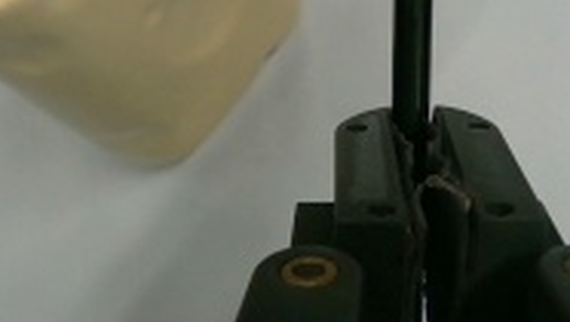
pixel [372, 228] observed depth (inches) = 3.1
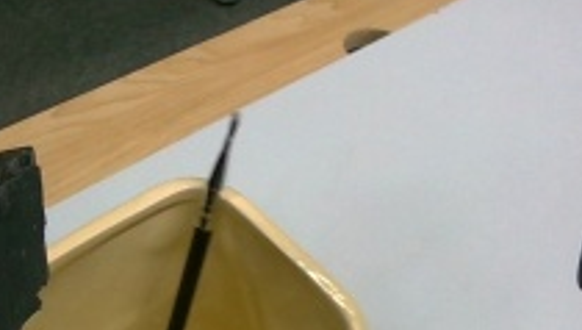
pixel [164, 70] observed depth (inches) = 17.1
